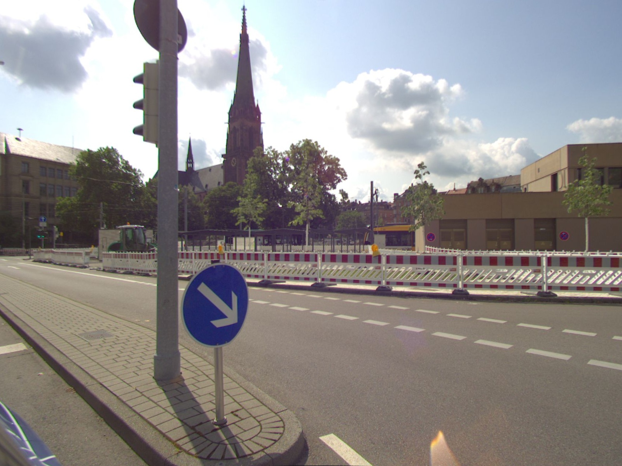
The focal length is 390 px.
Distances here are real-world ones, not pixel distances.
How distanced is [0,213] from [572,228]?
8926 centimetres

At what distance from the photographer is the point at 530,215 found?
24.9 m

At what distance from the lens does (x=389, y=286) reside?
12.9m

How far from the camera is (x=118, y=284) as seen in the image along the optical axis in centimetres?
1517

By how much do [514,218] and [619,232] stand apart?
627 centimetres

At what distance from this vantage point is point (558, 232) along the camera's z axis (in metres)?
24.5

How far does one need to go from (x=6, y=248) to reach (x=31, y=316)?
8294 centimetres

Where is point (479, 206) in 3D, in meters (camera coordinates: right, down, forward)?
(11.30, -1.74, 25.55)

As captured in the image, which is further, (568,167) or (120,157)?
(120,157)

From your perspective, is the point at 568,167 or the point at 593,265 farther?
the point at 568,167

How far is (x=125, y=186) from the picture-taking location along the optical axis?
251 ft

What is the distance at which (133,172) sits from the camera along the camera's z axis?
80.7 meters

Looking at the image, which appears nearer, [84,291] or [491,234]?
[84,291]

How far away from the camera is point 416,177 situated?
20.0 m

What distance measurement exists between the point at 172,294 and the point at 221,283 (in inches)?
139

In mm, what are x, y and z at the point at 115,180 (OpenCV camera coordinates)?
(-38482, -10007, 77721)

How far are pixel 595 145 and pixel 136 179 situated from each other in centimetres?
7816

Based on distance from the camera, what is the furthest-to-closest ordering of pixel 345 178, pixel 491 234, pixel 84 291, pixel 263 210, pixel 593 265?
pixel 345 178 → pixel 491 234 → pixel 263 210 → pixel 84 291 → pixel 593 265

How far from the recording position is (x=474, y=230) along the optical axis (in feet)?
83.9

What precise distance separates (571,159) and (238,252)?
28.9 m

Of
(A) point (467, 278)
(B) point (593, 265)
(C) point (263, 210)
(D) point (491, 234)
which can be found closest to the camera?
(B) point (593, 265)

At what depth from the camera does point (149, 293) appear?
467 inches

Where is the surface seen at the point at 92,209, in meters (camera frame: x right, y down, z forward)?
(-40.59, -4.23, 73.55)
